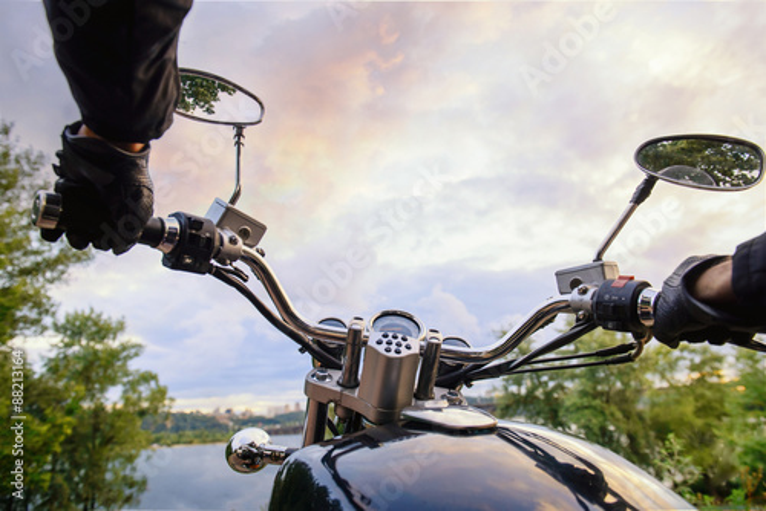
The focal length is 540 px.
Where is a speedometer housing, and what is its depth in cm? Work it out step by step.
Location: (399, 325)
Opposite edges: (371, 318), (425, 331)
Size in the image = √((425 - 371)² + (331 - 318)²) = 56 px
Physical size ≈ 7.0 cm
Distance = focal length × physical size / size in the image = 540 × 7.0 / 56 = 67.5 cm
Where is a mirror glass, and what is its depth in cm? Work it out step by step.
Location: (702, 161)
Opposite edges: (636, 156), (762, 165)
Size in the image = √((762 - 636)² + (165 - 156)²) = 126 px
Physical size ≈ 16.5 cm
Distance = focal length × physical size / size in the image = 540 × 16.5 / 126 = 70.7 cm
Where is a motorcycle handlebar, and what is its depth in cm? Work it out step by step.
Location: (230, 251)
Opposite edges: (32, 219), (648, 325)
Size in the image = √((648 - 32)² + (325 - 219)²) = 625 px
Physical size ≈ 70.2 cm
Distance = focal length × physical size / size in the image = 540 × 70.2 / 625 = 60.7 cm
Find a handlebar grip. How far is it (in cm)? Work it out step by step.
Location: (55, 211)
Opposite edges: (32, 207), (164, 234)
Size in the image = √((164 - 32)² + (234 - 207)²) = 135 px
Physical size ≈ 12.4 cm
Distance = focal length × physical size / size in the image = 540 × 12.4 / 135 = 49.6 cm
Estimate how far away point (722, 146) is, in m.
0.713
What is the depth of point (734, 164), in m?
0.708
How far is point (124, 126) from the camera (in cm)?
44.9
